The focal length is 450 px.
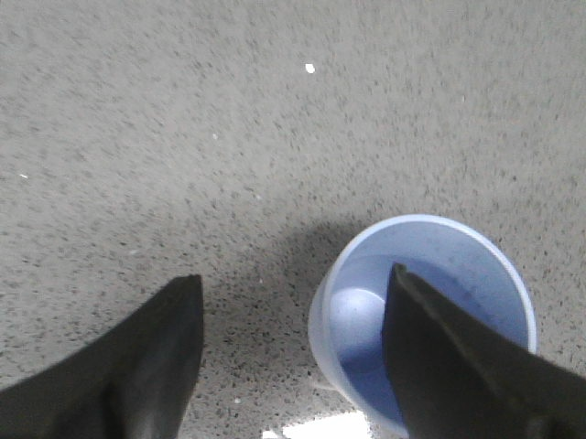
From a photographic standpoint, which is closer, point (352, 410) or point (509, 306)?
point (509, 306)

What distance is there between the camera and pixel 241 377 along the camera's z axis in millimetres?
245

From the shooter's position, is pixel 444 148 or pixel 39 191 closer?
pixel 39 191

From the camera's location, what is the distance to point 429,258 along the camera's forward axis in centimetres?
20.2

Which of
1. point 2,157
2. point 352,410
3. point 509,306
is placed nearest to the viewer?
point 509,306

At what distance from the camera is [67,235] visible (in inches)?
10.18

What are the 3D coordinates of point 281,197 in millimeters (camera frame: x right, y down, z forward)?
(-8, -1, 281)

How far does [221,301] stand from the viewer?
256mm

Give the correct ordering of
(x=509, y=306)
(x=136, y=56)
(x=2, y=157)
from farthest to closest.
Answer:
(x=136, y=56) → (x=2, y=157) → (x=509, y=306)

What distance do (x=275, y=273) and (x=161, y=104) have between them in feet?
0.433

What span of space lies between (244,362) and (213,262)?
0.192 ft

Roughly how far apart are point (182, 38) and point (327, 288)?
22.7 cm

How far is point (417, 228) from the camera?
0.580 feet

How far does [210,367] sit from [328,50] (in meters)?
0.224

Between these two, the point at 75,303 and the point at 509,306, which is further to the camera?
the point at 75,303

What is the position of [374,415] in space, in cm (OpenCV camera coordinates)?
(2.6, 7.0, 14.7)

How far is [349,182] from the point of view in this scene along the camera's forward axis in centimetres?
29.0

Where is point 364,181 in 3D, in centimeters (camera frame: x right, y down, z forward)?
(4.6, -1.1, 29.2)

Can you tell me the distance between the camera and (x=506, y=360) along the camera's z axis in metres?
0.075

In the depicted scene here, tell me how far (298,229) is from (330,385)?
0.296ft

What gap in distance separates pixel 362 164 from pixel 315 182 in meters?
0.034

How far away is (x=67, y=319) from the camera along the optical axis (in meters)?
0.244

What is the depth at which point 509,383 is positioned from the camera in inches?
2.68
